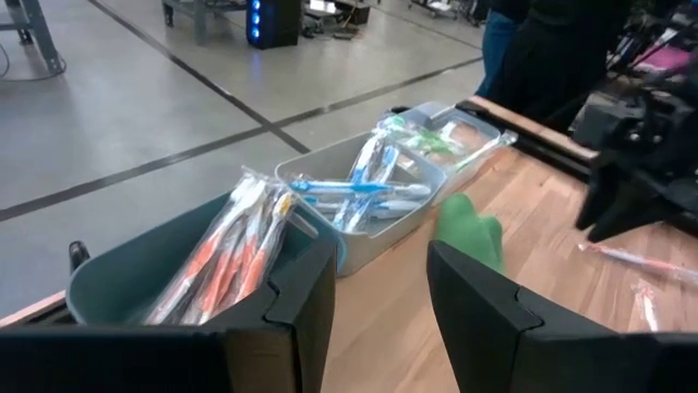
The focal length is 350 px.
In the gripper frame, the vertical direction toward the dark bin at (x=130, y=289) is down.
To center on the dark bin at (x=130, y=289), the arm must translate left.
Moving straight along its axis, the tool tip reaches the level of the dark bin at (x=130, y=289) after 16.4 cm.
